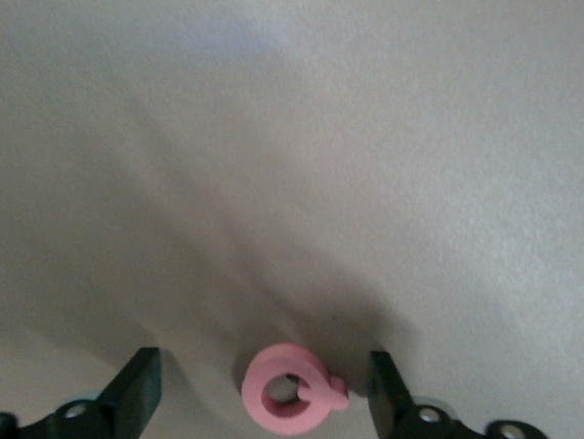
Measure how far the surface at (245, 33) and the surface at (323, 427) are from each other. approx. 14.4 centimeters
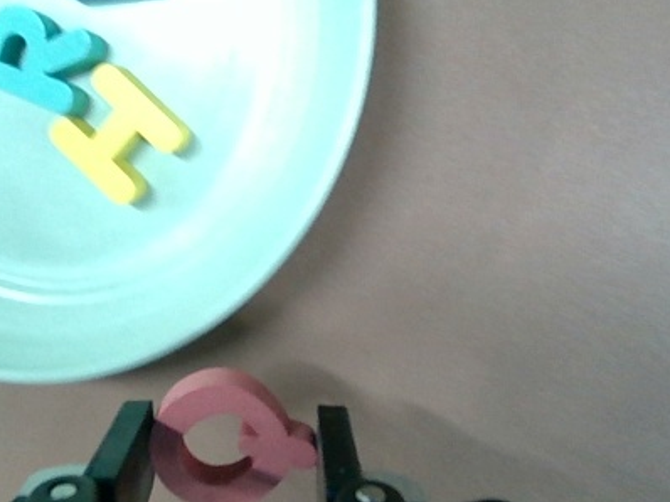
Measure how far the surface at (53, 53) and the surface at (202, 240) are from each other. approx. 6.9 centimeters
